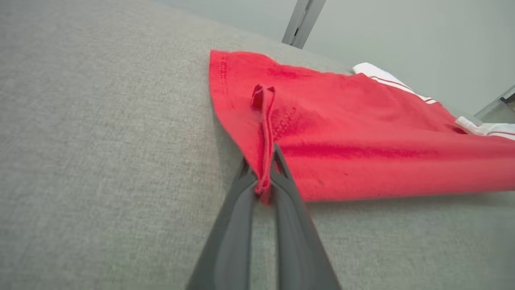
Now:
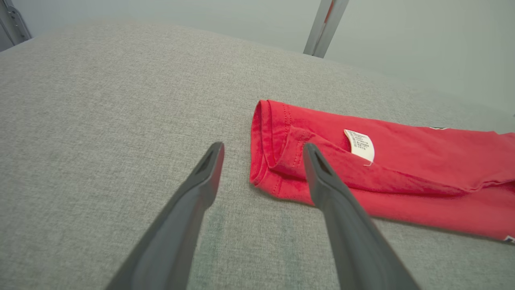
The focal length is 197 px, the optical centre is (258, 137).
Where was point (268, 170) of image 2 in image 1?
moved
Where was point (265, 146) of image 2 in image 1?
moved
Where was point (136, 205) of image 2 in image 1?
[48, 244]
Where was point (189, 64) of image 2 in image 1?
[141, 47]
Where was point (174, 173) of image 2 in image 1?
[104, 197]
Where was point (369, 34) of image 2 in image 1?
[349, 26]
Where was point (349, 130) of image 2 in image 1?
moved
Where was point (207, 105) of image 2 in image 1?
[158, 102]
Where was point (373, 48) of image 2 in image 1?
[352, 41]
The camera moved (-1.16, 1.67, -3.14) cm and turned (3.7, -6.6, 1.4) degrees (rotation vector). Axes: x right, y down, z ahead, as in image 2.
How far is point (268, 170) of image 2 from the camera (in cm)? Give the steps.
In image 1: it moved, so can't triangulate
Estimated depth ≈ 15.2 cm
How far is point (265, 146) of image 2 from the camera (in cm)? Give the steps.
In image 1: it moved, so can't triangulate
Estimated depth ≈ 16.1 cm
